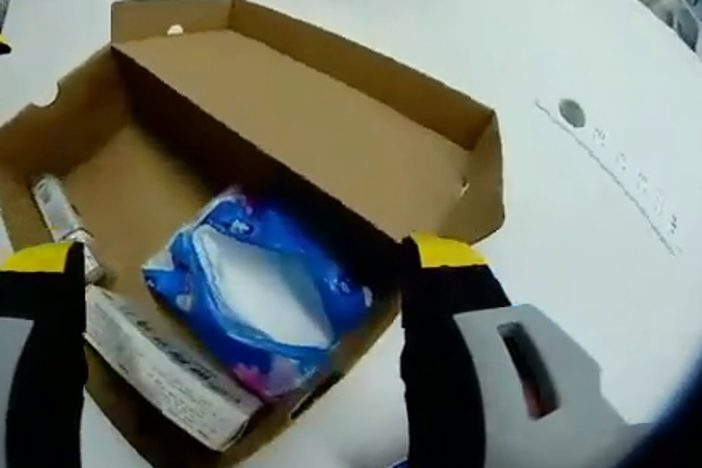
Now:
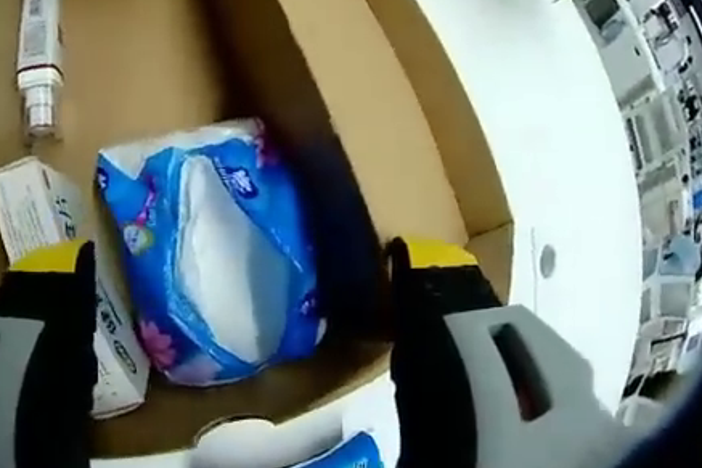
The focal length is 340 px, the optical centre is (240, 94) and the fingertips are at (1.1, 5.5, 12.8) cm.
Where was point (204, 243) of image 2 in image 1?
[236, 281]
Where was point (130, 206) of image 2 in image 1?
[175, 286]
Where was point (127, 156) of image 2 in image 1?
[159, 258]
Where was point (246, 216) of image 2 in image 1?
[254, 247]
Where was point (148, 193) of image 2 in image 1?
[184, 273]
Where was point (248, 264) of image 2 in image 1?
[281, 278]
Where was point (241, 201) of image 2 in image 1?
[245, 239]
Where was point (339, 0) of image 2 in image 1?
[255, 65]
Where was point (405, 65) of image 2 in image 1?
[337, 76]
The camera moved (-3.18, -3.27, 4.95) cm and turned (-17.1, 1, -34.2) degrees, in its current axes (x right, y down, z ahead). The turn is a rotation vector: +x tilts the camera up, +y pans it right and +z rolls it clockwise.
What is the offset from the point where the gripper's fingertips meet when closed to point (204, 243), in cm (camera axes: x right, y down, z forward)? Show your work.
Match in image 1: (236, 281)
Lens distortion: too large to triangulate
Estimated depth ~ 13.5 cm
Right of the camera ~ -1.5 cm
Down from the camera ~ 6.4 cm
Offset = (right, down, depth) - fingertips = (-1.5, 6.4, 13.5) - (1.1, 5.5, 12.8) = (-2.6, 0.9, 0.7) cm
Would closing now pinch that exact spot? maybe
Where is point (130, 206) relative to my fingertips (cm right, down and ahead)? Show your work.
Match in image 1: (175, 286)
Lens distortion: too large to triangulate
Estimated depth ~ 14.9 cm
Right of the camera ~ -5.2 cm
Down from the camera ~ 5.3 cm
Offset = (right, down, depth) - fingertips = (-5.2, 5.3, 14.9) - (1.1, 5.5, 12.8) = (-6.3, -0.2, 2.1) cm
Would closing now pinch that exact spot? no
